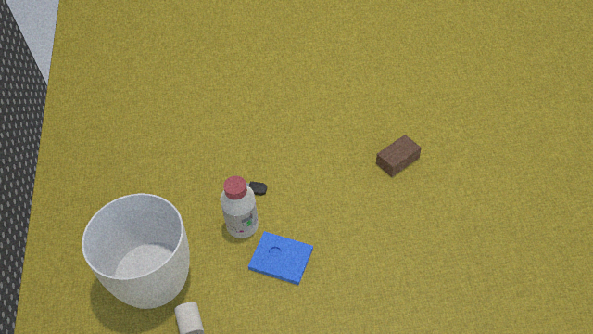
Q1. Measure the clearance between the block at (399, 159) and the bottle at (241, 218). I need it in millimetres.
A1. approximately 201 mm

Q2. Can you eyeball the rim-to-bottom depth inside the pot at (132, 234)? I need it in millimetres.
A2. approximately 98 mm

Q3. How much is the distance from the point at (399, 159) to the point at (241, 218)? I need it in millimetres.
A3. approximately 255 mm

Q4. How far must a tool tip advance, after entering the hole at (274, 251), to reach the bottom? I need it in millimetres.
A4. approximately 4 mm

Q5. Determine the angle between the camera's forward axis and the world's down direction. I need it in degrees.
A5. approximately 38 deg

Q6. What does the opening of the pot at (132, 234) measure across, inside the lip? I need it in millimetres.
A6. approximately 118 mm

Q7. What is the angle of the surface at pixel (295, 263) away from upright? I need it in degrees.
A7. approximately 90 deg

